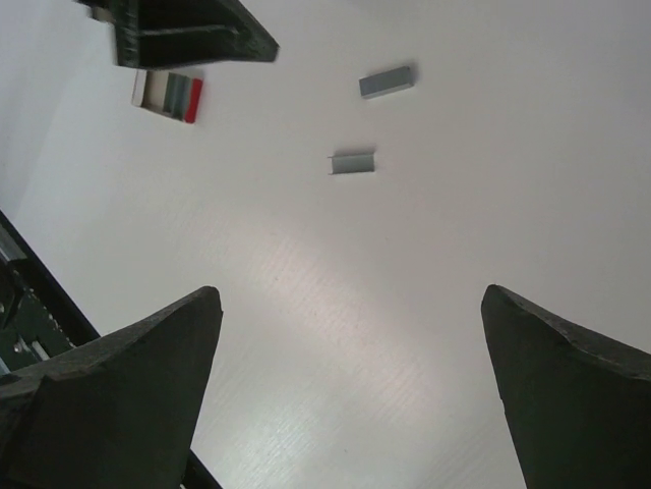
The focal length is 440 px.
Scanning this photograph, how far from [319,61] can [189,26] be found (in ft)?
0.37

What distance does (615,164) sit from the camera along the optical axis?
0.777 feet

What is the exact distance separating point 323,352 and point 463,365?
0.11 metres

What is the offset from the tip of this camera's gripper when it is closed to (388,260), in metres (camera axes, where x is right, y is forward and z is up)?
(0.036, 0.161, 0.006)

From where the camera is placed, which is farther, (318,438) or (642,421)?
(318,438)

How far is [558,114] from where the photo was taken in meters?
0.25

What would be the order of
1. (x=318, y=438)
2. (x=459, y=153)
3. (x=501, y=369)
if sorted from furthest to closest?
(x=318, y=438) > (x=459, y=153) > (x=501, y=369)

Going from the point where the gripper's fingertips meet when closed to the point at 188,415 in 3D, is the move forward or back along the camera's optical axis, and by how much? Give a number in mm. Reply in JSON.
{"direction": "back", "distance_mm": 27}

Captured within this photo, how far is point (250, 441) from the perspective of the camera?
0.39 meters

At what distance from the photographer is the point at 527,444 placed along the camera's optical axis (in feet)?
0.36

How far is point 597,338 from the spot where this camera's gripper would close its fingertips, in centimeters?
7.7

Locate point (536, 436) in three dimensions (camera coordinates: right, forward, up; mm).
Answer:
(52, 103, -47)

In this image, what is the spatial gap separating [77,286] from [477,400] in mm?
423

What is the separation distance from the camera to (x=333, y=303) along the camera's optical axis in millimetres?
336

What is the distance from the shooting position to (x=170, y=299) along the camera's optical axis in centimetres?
42.0

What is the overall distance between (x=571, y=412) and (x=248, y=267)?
307 millimetres

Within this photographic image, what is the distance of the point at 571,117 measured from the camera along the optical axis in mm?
245

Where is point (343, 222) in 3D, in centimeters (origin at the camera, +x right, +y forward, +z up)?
(1.4, 32.4, 1.6)

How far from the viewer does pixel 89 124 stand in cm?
44.8

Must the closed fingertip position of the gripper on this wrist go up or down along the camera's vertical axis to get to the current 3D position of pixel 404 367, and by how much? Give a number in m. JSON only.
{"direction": "down", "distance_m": 0.072}

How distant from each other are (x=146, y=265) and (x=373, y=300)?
235 mm

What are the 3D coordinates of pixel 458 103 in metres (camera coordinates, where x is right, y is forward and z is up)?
(0.085, 0.275, 0.091)

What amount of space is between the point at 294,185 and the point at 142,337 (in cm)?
25.1

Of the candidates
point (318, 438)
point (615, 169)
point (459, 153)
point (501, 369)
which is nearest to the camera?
point (501, 369)

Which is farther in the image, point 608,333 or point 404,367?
point 404,367

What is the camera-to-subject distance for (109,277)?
460 mm

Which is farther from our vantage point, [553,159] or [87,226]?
[87,226]
